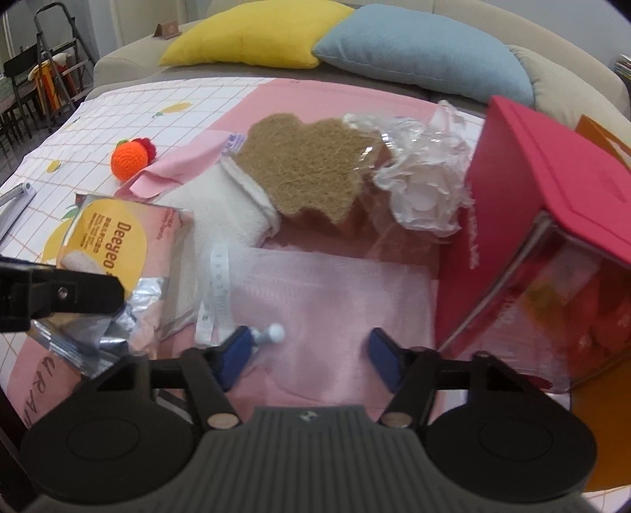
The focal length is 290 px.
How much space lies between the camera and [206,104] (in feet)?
1.219

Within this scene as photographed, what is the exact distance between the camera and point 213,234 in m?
0.184

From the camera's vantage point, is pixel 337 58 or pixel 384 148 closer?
pixel 384 148

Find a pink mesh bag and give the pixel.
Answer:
(327, 292)

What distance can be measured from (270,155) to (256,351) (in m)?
0.130

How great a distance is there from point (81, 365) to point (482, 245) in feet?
0.649

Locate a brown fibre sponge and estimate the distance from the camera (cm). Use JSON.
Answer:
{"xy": [303, 165], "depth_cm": 17.8}

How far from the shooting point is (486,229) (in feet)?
0.380

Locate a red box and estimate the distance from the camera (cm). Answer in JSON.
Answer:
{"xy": [552, 221], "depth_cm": 6.3}

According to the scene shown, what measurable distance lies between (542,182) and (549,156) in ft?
0.087

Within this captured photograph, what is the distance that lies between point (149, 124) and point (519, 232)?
1.483ft

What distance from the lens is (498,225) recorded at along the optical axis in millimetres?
103

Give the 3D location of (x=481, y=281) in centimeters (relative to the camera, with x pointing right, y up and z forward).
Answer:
(7.2, -0.6, 11.1)

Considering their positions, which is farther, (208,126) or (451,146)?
(208,126)

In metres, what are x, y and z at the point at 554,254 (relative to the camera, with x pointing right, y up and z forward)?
(0.077, 0.004, 0.071)

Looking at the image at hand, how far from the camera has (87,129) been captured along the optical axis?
37.6 cm

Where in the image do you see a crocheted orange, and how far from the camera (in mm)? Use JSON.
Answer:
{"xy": [128, 156], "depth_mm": 236}

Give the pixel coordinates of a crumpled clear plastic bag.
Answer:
(421,185)

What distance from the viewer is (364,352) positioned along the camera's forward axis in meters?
0.160

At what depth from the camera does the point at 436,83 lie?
0.410 m

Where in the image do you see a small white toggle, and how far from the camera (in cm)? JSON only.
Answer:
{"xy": [274, 333], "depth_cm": 15.7}

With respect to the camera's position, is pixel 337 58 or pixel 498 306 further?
pixel 337 58

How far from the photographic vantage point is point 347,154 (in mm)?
165
